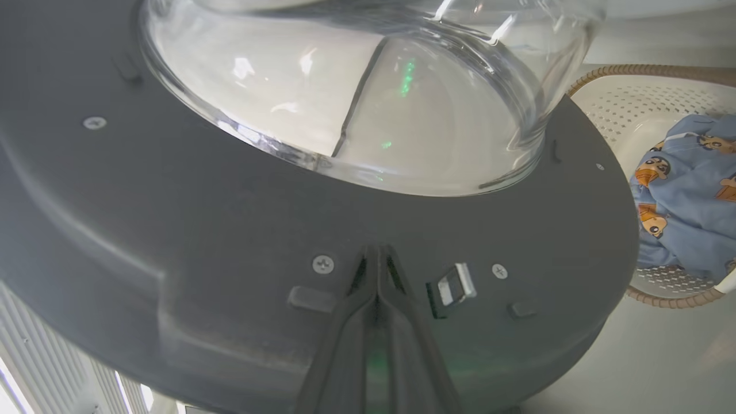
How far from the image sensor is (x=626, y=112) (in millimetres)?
401

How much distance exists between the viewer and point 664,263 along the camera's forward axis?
314 mm

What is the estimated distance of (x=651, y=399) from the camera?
0.37m

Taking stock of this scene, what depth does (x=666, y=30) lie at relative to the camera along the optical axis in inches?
10.76

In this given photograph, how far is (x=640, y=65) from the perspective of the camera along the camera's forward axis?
0.34 m
